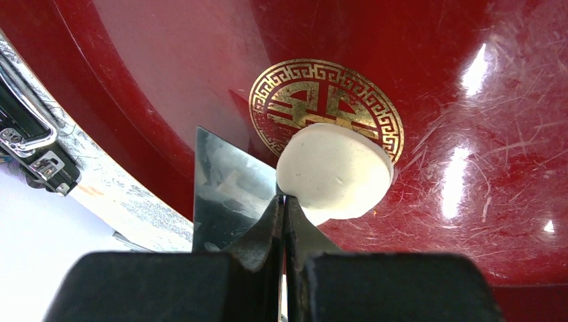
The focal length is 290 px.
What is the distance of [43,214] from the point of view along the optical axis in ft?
1.884

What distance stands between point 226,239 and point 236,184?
0.163 feet

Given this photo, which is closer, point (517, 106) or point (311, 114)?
point (517, 106)

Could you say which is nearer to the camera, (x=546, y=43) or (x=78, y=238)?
(x=546, y=43)

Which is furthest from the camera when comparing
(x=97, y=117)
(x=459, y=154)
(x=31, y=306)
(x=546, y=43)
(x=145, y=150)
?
(x=31, y=306)

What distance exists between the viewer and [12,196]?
0.524 metres

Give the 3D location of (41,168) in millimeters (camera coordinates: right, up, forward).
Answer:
(-251, -4, 293)

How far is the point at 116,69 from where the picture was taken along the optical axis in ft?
0.510

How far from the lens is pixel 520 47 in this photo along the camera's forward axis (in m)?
0.074

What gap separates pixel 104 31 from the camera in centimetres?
13.6

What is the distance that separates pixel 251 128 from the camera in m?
0.147

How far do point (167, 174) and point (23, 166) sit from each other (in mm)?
187

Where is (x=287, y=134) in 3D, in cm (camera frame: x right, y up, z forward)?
(0.0, 1.4, 13.9)

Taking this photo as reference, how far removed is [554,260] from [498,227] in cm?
3.1

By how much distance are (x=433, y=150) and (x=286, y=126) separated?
6.3 centimetres

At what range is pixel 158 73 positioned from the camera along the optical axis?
0.470 feet

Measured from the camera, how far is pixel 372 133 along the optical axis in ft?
0.384

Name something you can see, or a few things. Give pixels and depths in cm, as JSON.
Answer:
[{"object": "round wrapper", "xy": [335, 171], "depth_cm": 12.3}, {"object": "red plate", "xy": [469, 100], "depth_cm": 9.1}]
